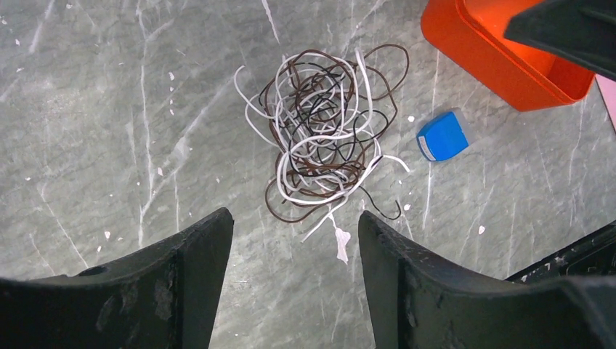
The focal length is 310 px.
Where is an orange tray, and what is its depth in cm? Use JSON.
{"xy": [535, 80], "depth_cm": 31.4}
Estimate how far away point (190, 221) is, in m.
0.28
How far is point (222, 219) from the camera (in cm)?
13.1
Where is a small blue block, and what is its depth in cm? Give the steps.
Position in the image: (445, 137)
Opposite edges: (421, 150), (468, 123)
Apparent size = √((468 − 421)² + (150 − 123)²) = 54 px
Physical size ≈ 5.7 cm
Depth = focal length × physical size / apparent size = 310 × 5.7 / 54 = 32.7 cm
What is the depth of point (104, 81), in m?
0.26
